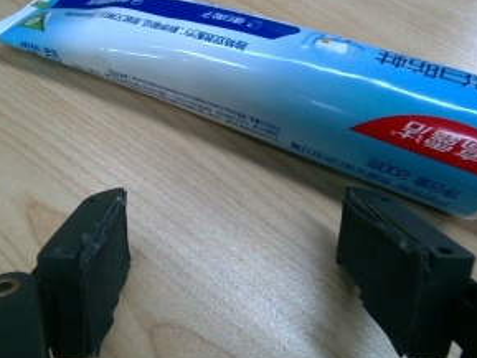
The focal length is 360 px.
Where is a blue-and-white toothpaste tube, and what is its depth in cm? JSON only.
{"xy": [428, 129], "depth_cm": 9.1}
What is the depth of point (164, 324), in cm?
9.8
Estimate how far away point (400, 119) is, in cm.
9.4
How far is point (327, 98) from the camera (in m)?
0.10
